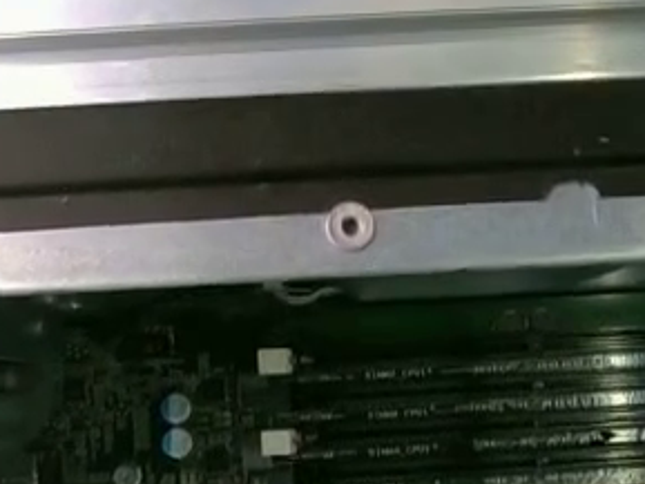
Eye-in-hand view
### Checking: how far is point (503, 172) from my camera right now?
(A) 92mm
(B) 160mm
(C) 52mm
(A) 92mm

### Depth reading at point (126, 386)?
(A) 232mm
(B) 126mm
(A) 232mm

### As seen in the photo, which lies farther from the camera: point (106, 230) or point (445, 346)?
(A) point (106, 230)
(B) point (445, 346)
(B) point (445, 346)

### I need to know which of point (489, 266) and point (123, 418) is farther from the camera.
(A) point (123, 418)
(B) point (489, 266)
(A) point (123, 418)

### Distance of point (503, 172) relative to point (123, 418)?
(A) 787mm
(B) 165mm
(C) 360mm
(B) 165mm

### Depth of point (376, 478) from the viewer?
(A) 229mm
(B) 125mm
(A) 229mm

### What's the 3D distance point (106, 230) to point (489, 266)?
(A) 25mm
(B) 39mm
(B) 39mm

